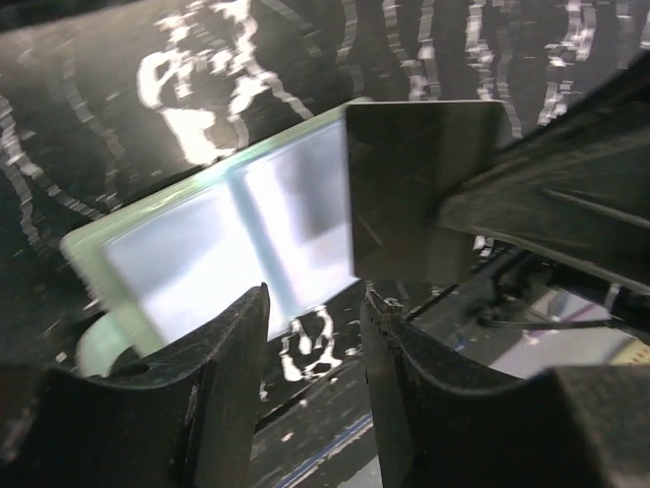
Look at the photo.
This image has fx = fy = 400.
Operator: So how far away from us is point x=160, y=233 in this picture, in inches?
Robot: 6.7 inches
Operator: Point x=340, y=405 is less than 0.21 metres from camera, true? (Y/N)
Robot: N
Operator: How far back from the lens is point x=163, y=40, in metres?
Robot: 0.154 metres
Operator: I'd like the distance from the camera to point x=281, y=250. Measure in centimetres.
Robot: 20.7 centimetres
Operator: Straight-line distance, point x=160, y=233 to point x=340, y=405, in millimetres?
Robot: 201 millimetres
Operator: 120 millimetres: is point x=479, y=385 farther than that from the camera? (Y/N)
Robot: N
